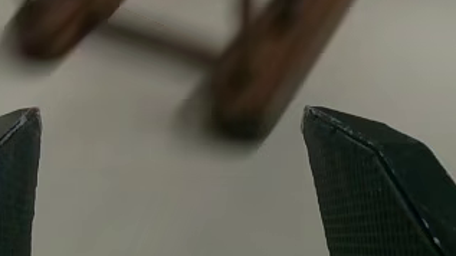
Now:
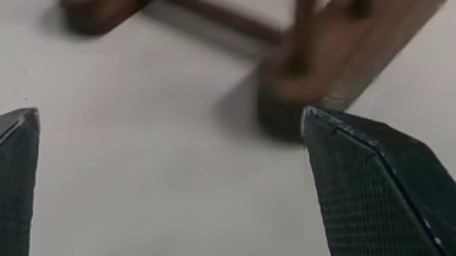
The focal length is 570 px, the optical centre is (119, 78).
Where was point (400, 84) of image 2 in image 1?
[335, 89]
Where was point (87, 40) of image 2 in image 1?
[44, 65]
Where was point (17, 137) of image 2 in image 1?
on the gripper
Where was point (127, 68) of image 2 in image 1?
[84, 89]
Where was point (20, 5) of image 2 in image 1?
out of view
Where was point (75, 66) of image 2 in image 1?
[35, 91]
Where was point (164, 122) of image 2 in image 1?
[123, 140]
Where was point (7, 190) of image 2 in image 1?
on the gripper
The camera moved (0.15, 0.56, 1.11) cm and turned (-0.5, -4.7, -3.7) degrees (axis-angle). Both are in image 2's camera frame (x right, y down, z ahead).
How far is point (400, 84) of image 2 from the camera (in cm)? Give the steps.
Same point in image 1: (335, 89)
Lens distortion: small
Without the rotation = (335, 89) rotated by (0.5, 4.7, 3.7) degrees = (389, 100)
Parallax in y = 100 - 84 = 16 px
Pixels from centre = 100 - 78 = 22 px
Depth = (focal length * move down - pixels from centre * move ahead) / parallax = (570 * 0.56 - 22 * 1.11) / 16 = (319.2 - 24.42) / 16 = 294.78 / 16 = 18.4 cm
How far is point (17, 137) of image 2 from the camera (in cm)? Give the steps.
Same point in image 1: it moves with the camera, so can't triangulate
Estimated depth ~ 9.1 cm
